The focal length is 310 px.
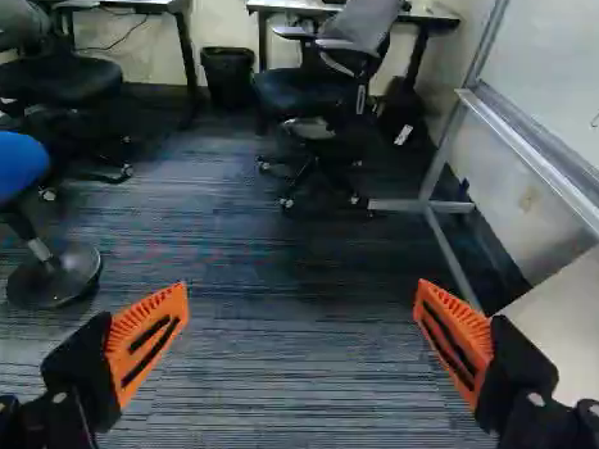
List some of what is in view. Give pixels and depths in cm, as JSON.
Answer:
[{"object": "dark striped floor", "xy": [298, 411], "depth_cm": 91.7}, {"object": "high-backed chair", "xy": [55, 82], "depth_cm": 128.7}, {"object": "black bin", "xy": [227, 77], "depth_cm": 217.7}]

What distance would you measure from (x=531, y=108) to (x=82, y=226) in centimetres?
176.3

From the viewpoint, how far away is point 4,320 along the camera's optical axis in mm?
1048

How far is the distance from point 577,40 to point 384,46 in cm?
70.0

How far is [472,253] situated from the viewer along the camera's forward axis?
4.678ft

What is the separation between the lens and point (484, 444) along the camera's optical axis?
88.4cm

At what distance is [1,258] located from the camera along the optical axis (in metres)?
1.23

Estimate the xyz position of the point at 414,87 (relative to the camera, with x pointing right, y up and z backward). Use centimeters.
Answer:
(87.8, 104.3, -231.6)

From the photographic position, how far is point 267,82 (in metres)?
1.41

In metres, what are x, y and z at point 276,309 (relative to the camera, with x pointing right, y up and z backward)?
(-0.088, -0.319, -1.151)

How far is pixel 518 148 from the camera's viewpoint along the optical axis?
0.82 meters

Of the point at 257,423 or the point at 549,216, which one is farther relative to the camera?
the point at 549,216

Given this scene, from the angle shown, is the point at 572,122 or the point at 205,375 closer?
the point at 572,122

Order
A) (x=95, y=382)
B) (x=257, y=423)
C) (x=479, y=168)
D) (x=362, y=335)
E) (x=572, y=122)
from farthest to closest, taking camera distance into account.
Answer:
(x=479, y=168), (x=362, y=335), (x=257, y=423), (x=572, y=122), (x=95, y=382)

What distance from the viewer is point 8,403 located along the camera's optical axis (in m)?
0.10

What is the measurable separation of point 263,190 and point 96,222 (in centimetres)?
81.2

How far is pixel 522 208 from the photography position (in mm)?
1233

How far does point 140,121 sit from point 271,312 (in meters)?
1.79
